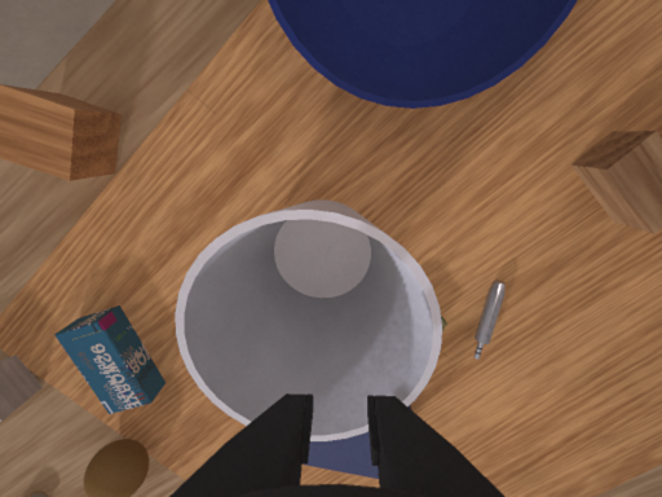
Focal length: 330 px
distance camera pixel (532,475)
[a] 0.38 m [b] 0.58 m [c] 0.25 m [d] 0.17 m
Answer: c
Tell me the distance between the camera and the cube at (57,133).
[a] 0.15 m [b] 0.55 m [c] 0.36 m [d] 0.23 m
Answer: a
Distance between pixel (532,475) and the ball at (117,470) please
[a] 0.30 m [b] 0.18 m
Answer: a
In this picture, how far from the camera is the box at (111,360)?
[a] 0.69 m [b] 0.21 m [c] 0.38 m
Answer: b
